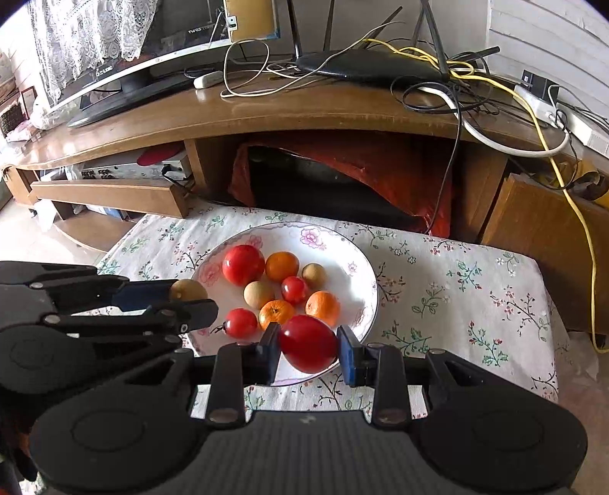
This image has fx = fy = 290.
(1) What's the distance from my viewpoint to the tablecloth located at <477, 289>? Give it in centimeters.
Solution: 26 cm.
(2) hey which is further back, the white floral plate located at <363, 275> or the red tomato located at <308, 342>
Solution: The white floral plate.
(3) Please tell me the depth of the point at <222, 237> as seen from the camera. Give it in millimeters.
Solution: 368 mm.
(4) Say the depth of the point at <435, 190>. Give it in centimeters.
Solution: 42 cm.
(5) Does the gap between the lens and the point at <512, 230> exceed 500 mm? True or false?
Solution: False.
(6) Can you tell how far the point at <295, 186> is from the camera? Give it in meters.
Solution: 0.45 m.
